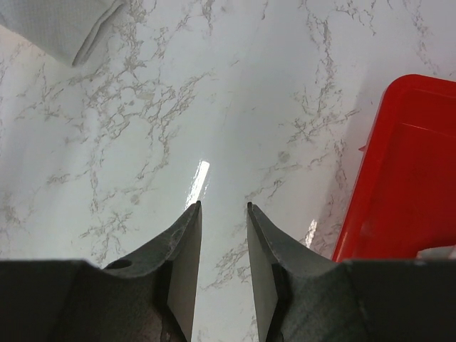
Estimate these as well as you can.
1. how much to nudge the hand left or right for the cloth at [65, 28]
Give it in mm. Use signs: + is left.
202
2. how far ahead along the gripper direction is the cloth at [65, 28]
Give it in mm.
290
